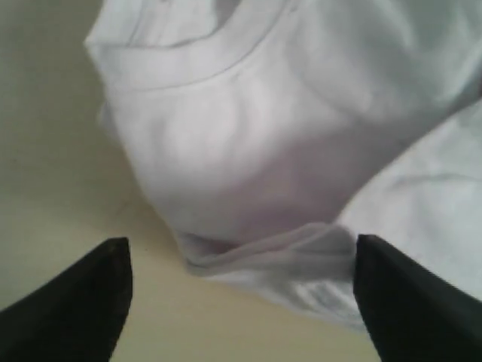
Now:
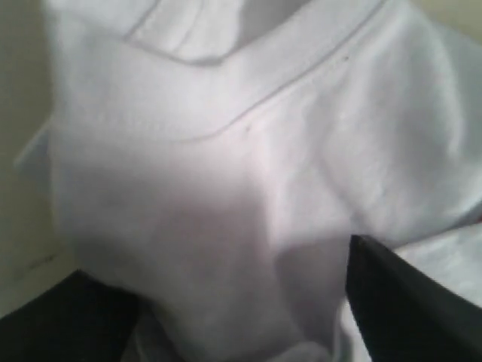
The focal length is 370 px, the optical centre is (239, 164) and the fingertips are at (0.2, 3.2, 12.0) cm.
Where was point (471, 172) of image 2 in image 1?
[437, 60]
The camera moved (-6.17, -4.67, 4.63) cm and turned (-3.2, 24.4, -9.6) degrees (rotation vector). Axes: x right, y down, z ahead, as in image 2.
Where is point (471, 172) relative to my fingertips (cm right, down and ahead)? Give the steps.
In image 1: (437, 60)
Lens distortion: small
With the camera's turn undone = (437, 60) rotated by (3.2, -24.4, 9.6) degrees = (279, 70)
Disparity in x = 279 − 471 = -192 px
Pixels from centre = 279 − 239 = 40 px
Depth = (focal length × move right − pixels from centre × move ahead) ÷ disparity = (370 × (-6.17) − 40 × 4.63) ÷ (-192) = (-2282.9 − 185.2) ÷ (-192) = -2468.1 ÷ (-192) = 12.9 cm
Right of the camera = (x − centre x) × depth ÷ focal length = (471 − 239) × 12.9 ÷ 370 = 8.1 cm
Down from the camera = (y − centre y) × depth ÷ focal length = (172 − 164) × 12.9 ÷ 370 = 0.3 cm
From the fingertips = (right, down, depth) − fingertips = (8.1, 0.3, 12.9) − (0.2, 3.2, 12.0) = (7.9, -2.9, 0.9) cm
Would closing now pinch that exact spot? no
